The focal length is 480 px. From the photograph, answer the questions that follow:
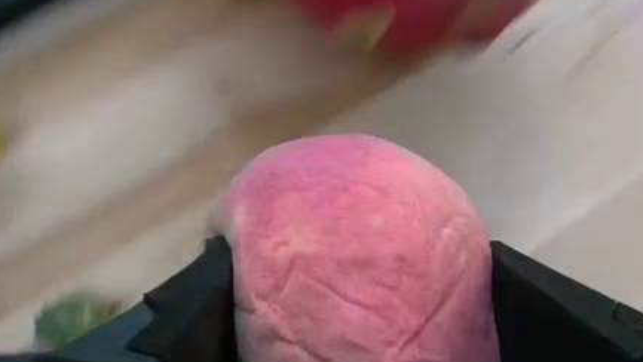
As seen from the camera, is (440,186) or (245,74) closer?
(440,186)

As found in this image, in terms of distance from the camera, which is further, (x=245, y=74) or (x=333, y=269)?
(x=245, y=74)

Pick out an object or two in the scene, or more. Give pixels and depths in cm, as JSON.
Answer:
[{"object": "pink peach", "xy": [361, 279], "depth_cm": 8.5}]

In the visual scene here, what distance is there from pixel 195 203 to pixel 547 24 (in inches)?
6.61

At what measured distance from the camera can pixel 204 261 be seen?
0.090 metres

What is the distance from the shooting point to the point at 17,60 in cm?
19.0

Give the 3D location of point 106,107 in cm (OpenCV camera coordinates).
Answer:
(-8.5, -2.9, 19.1)

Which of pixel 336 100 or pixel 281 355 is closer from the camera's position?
pixel 281 355

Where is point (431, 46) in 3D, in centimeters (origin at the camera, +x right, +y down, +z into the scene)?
(3.9, -4.8, 17.1)

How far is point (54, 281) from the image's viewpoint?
7.29 inches

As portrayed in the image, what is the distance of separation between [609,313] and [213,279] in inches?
2.47

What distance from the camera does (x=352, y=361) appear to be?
0.080 metres

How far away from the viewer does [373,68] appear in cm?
20.0

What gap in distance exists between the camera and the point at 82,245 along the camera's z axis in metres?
0.187

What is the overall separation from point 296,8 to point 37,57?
0.105 m

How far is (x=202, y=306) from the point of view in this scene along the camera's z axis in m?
0.072

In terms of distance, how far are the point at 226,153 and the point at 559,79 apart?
145 mm

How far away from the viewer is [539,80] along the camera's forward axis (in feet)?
0.672
